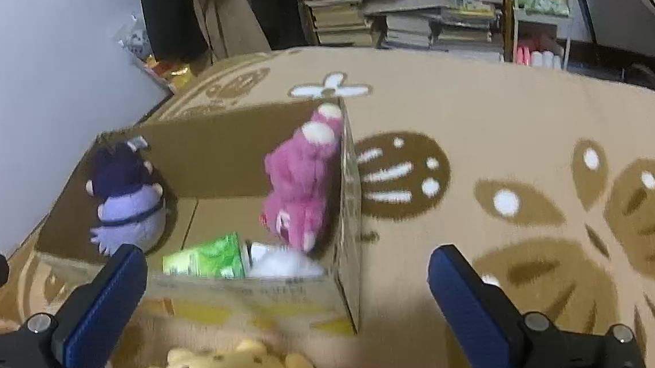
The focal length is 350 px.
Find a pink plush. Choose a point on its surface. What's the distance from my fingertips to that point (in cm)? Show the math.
Where the fingertips would meet: pixel (291, 245), depth: about 12.9 cm
Pink plush: pixel (298, 187), depth: about 23.6 cm
Ahead = object depth - fingertip depth = 23.6 - 12.9 = 10.7 cm
Right of the fingertips: about 0.5 cm
Down from the fingertips: about -1.1 cm
Distance = sqrt(ahead^2 + right^2 + down^2) = sqrt(10.7^2 + 0.5^2 + (-1.1)^2) = 10.8 cm
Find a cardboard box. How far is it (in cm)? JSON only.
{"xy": [341, 301], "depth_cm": 18.1}
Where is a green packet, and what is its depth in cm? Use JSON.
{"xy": [206, 258], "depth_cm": 27.9}
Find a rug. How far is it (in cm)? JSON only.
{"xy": [547, 135], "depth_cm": 30.9}
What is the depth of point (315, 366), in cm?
22.1
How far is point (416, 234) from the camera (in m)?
0.281
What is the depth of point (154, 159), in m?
0.335
